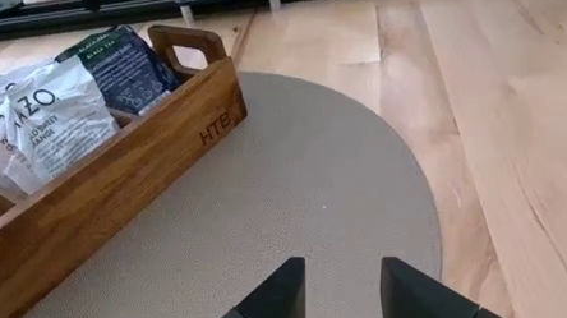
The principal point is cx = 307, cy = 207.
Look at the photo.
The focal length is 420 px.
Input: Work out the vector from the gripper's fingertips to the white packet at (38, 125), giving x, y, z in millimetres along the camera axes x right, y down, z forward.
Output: (-152, -62, 108)
